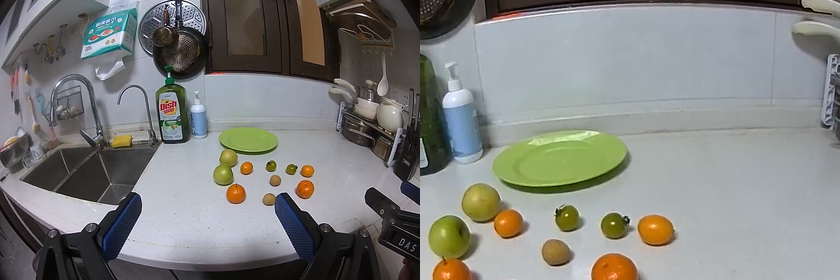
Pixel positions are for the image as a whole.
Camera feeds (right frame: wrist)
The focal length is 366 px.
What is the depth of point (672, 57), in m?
0.67
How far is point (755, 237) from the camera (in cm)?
40.2
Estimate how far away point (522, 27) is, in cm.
60.5
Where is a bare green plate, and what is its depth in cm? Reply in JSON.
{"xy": [559, 158], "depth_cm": 60.6}
